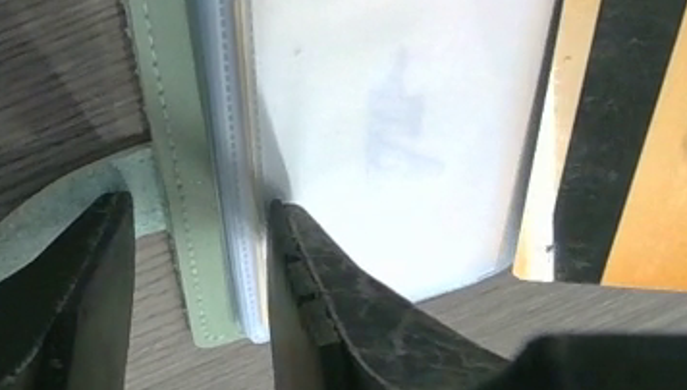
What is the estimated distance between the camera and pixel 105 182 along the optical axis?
0.467ft

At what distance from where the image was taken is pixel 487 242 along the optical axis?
0.607 ft

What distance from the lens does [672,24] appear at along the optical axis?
14.4cm

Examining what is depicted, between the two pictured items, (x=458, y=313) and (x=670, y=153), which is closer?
(x=670, y=153)

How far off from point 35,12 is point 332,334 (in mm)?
65

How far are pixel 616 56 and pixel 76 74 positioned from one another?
0.299 ft

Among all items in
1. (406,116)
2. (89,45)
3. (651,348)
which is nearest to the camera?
(651,348)

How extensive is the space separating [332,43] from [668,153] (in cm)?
6.9

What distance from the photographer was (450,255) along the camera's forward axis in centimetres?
18.4

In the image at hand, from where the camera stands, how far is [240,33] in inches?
4.95

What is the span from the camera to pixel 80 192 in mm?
141

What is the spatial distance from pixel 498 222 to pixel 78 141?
0.297 ft

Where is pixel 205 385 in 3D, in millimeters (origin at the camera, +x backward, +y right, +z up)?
(-202, -34, -45)

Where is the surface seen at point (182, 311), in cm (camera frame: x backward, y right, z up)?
(-17.8, -3.5, -2.5)

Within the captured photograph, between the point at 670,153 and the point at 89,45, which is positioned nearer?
the point at 89,45

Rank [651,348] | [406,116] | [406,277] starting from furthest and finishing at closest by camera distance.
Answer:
[406,277], [406,116], [651,348]

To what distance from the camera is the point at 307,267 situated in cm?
10.8

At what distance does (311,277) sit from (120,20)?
0.163 ft

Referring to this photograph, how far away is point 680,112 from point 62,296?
0.113 metres

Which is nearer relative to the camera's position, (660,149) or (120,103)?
(120,103)

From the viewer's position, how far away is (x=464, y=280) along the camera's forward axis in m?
0.193

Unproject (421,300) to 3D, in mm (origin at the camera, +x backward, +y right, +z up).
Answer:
(-210, 18, -25)

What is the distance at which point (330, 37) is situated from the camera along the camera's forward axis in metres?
0.132
